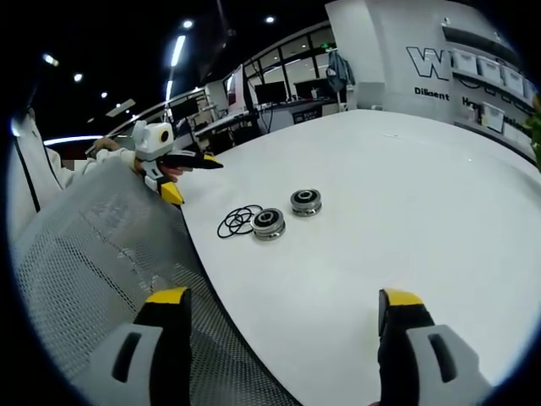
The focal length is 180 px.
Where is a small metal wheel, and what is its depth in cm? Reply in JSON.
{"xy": [267, 223], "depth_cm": 20.8}
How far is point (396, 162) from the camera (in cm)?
30.1
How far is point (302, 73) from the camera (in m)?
3.10
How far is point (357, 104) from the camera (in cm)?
198.5
